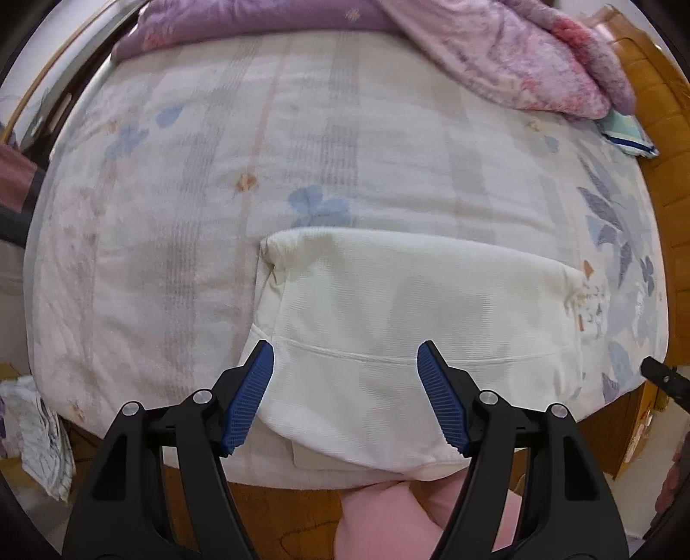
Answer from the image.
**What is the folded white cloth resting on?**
It is lying on a bed covered with a pale, flower-patterned sheet.

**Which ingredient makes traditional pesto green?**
Fresh basil

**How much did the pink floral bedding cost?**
The photo can't tell us what it cost.

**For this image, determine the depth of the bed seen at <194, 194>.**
0.353 meters.

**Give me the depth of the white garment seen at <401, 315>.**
0.350 meters.

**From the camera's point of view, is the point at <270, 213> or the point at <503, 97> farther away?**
The point at <503, 97>.

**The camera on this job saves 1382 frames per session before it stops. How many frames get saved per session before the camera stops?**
1382 frames

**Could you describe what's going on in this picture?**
A wide-angle view from above shows two black gripper fingers with blue pads over a white cloth on a patterned bed, with purple and pink bedding at the far side and someone in pink standing at the near edge.

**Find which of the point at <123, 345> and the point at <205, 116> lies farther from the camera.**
The point at <205, 116>.

